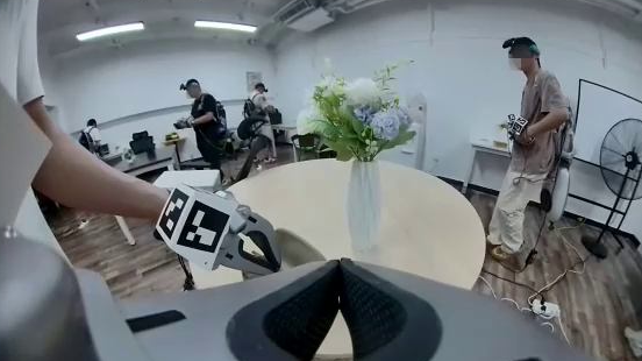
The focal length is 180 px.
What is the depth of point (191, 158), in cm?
339.0
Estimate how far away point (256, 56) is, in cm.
379.1
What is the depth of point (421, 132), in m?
2.42
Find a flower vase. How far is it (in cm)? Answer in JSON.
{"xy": [364, 196], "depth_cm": 32.8}
